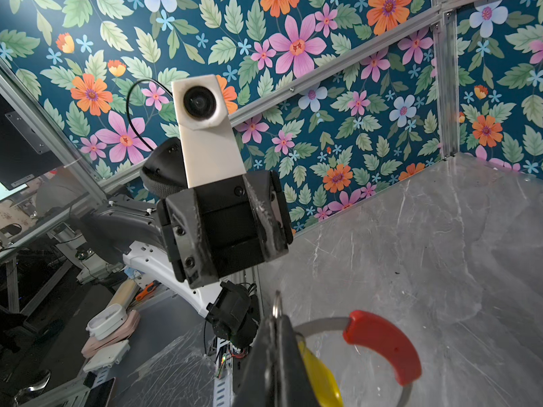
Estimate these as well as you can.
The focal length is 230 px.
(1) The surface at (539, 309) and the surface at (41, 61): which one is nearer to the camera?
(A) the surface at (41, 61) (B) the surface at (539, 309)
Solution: (B) the surface at (539, 309)
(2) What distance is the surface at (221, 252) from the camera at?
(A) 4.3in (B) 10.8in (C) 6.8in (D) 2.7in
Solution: (C) 6.8in
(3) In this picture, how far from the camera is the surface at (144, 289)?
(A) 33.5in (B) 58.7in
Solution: (A) 33.5in
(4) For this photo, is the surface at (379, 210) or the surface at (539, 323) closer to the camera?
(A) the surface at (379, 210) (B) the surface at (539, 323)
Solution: (B) the surface at (539, 323)
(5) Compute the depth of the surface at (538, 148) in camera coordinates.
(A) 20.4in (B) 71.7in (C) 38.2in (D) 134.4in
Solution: (A) 20.4in
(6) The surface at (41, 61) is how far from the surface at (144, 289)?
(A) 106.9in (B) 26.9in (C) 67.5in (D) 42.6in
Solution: (B) 26.9in
